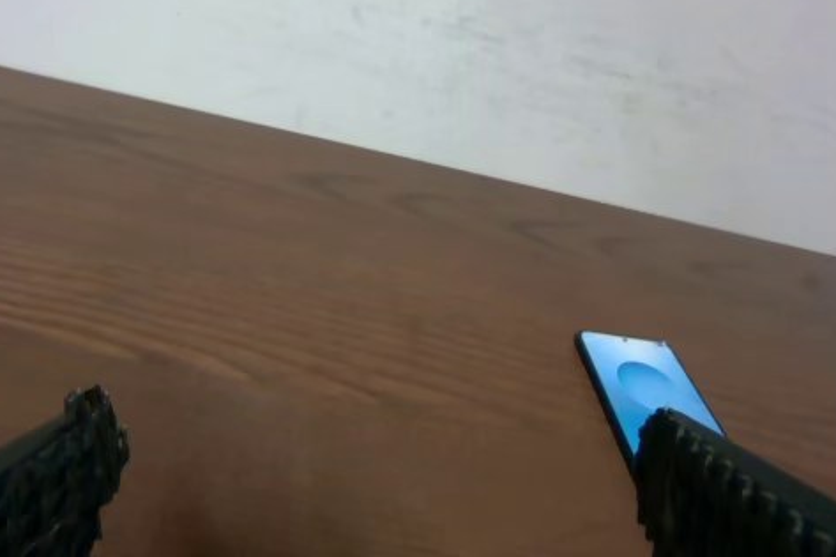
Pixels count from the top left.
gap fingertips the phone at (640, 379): 343 mm
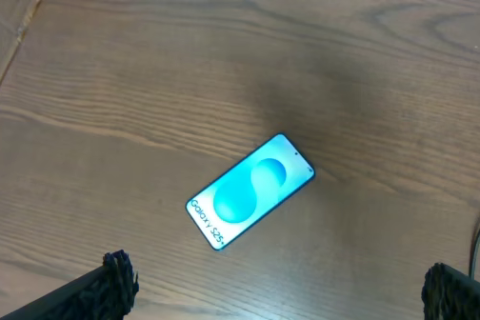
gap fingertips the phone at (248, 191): 299 mm
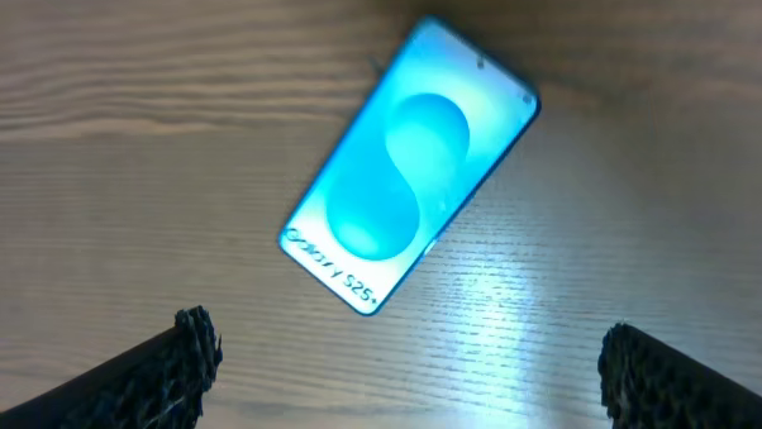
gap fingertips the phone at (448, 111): 145 mm
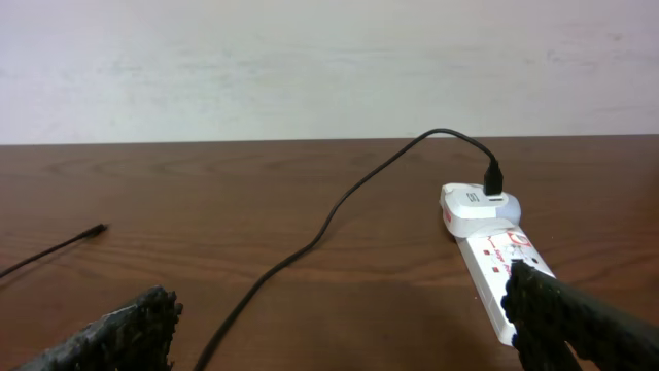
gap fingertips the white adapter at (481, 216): 262 mm
